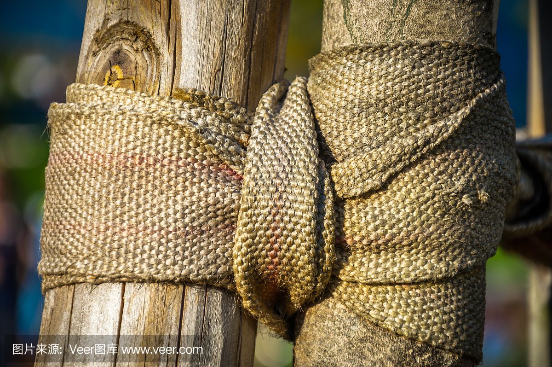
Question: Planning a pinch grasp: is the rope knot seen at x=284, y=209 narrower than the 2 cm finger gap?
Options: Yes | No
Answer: No

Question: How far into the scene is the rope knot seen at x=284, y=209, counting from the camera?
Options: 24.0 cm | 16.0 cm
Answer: 24.0 cm

